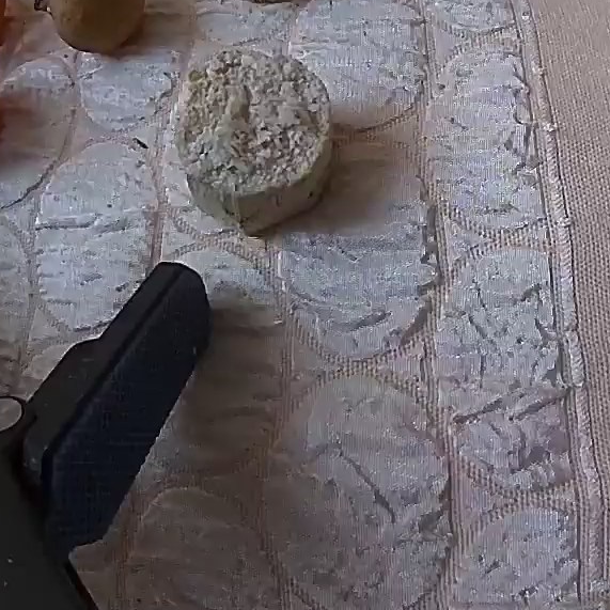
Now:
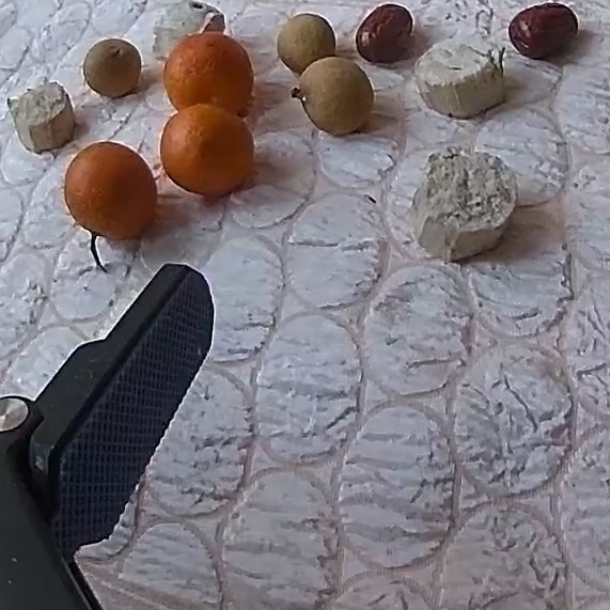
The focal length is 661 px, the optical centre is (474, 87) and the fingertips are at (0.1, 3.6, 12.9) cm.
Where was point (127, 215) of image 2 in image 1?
out of view
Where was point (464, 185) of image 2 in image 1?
[243, 115]
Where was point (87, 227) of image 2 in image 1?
out of view
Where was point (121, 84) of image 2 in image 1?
out of view
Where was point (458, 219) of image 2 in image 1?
[234, 175]
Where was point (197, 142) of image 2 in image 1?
out of view
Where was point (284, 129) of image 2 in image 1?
[42, 56]
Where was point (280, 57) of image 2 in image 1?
out of view
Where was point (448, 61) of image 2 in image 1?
out of view
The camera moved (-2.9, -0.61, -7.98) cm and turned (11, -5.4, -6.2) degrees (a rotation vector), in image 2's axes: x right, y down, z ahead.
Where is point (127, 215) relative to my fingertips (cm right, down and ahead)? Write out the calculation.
Same point in image 1: out of view, so can't triangulate
Depth ≈ 18.6 cm
Right of the camera ≈ -11.0 cm
Down from the camera ≈ 4.0 cm
Offset = (right, down, depth) - fingertips = (-11.0, 4.0, 18.6) - (0.1, 3.6, 12.9) = (-11.1, 0.4, 5.7) cm
Between the fingers? no
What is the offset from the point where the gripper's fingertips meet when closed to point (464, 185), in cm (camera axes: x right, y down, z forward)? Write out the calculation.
Same point in image 1: (243, 115)
Lens distortion: small
With the camera's turn undone = (243, 115) rotated by (-11, 5.4, 6.2) degrees = (298, 220)
Disparity in x = 298 - 464 = -166 px
Pixels from centre = 298 - 474 = -176 px
Depth = (focal length * move right - pixels from centre * move ahead) / disparity = (661 * (-2.9) - (-176) * (-7.98)) / (-166) = (-1916.9 - 1404.48) / (-166) = -3321.38 / (-166) = 20.0 cm
Right of the camera = (x - centre x) * depth / focal length = (464 - 474) * 20.0 / 661 = -0.3 cm
Down from the camera = (y - centre y) * depth / focal length = (185 - 87) * 20.0 / 661 = 3.0 cm
Offset = (right, down, depth) - fingertips = (-0.3, 3.0, 20.0) - (0.1, 3.6, 12.9) = (-0.4, -0.6, 7.1) cm
Between the fingers? no
